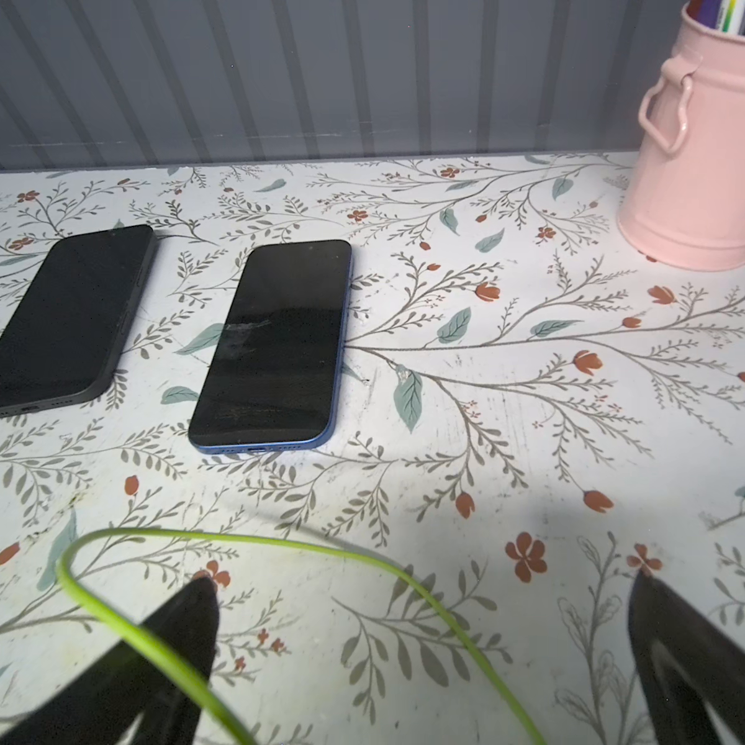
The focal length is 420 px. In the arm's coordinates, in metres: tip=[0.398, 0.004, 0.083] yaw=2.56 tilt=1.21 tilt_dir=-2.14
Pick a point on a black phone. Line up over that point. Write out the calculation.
Black phone: at (53, 361)
Spot straight below the gripper: (436, 665)
Gap right in the picture ≈ -0.206 m
Gap up in the picture ≈ 0.126 m
Picture right, in the arm's axes = (cos(yaw), sin(yaw)) = (cos(2.56), sin(2.56)) = (-0.836, 0.549)
Picture up, in the arm's axes = (-sin(yaw), cos(yaw)) = (-0.549, -0.836)
Move = gap right × picture right + gap up × picture up = -0.206 × (-0.836, 0.549) + 0.126 × (-0.549, -0.836) = (0.103, -0.218) m
Goal = tip + move = (0.398, 0.004) + (0.103, -0.218) = (0.501, -0.214) m
Length of the move = √(0.103² + (-0.218)²) = 0.241 m
Already lined up (within 0.02 m)? 0.241 ≥ 0.02, so no
